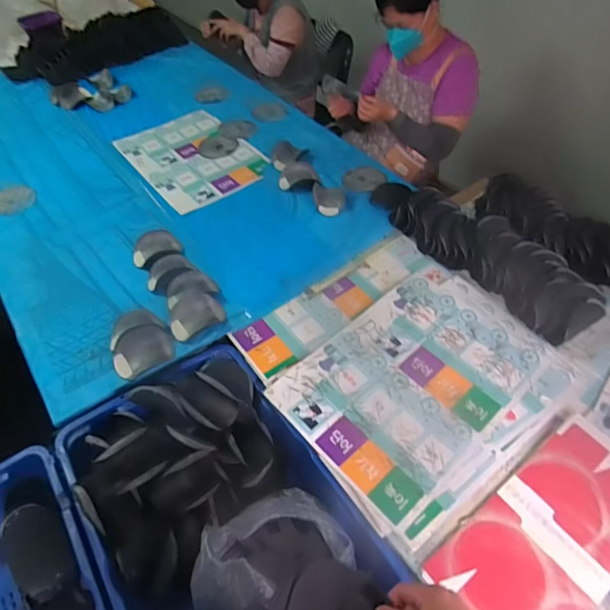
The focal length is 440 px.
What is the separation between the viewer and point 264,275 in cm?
124.6

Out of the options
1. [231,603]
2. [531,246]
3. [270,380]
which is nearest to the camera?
[231,603]

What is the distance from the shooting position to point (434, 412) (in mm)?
958

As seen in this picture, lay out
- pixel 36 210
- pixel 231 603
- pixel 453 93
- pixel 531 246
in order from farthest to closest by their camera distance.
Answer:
1. pixel 453 93
2. pixel 36 210
3. pixel 531 246
4. pixel 231 603

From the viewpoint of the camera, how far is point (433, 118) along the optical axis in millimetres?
1696

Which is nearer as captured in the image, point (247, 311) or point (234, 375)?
point (234, 375)

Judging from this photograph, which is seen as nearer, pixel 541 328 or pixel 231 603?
pixel 231 603

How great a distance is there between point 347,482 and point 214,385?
1.199 ft

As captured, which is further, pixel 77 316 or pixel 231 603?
pixel 77 316

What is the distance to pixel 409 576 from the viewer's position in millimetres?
784

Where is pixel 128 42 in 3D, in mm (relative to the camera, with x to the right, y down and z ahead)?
(-930, -1384, 2330)

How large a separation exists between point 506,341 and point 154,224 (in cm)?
108.0

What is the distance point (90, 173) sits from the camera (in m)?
1.61

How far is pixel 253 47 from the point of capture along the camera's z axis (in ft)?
7.54

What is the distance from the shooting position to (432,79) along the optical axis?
1663 mm

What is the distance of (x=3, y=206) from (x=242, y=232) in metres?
0.85

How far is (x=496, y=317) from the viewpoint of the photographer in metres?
1.14

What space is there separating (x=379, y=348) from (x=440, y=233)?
0.39m

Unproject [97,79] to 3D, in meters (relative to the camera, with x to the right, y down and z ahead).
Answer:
(-0.976, -1.062, 2.078)

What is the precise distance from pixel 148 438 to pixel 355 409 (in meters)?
0.44

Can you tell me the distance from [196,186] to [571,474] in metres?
1.36

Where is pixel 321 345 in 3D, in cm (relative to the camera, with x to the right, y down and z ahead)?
(4.0, 9.7, 107.3)

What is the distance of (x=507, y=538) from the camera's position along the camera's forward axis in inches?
31.43
